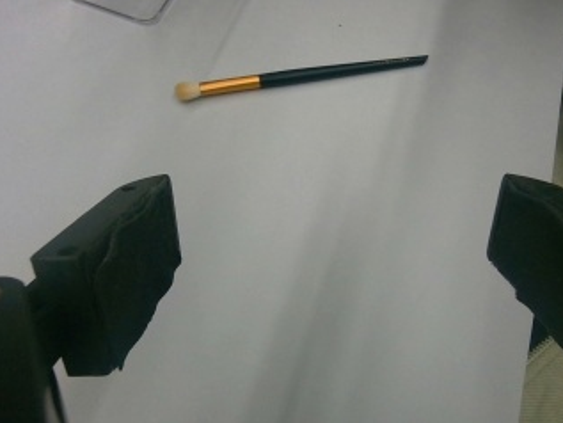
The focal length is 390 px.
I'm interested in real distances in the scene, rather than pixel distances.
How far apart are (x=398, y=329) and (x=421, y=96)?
0.141 metres

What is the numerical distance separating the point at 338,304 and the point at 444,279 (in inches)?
2.28

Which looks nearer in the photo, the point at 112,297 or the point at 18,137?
the point at 112,297

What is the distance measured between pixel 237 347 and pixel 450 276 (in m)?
0.114

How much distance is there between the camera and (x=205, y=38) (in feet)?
0.797

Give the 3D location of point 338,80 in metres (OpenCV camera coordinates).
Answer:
(0.035, -0.080, 0.235)

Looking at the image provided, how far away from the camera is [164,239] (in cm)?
9.3

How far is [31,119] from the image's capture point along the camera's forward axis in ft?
0.725

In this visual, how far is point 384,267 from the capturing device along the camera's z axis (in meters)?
0.197

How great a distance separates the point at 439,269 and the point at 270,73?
0.146m

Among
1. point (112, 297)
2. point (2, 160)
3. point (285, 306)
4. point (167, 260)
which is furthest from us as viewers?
point (2, 160)

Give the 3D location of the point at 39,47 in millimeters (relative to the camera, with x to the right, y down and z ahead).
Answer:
(-142, -97, 238)

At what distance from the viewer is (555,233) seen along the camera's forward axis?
0.237 ft

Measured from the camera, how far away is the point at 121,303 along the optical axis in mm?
77

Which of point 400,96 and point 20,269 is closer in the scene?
point 20,269

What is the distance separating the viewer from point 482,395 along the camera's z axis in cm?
17.7

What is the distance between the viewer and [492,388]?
0.583 ft

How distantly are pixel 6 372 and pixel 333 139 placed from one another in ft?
0.627

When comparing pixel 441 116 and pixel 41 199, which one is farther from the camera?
pixel 441 116

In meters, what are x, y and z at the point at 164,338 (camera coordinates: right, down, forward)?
(-0.054, 0.059, 0.184)

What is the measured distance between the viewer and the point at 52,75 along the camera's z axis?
23.1 centimetres

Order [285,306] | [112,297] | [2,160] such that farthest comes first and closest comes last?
[2,160] > [285,306] > [112,297]

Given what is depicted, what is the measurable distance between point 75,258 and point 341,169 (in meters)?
0.166
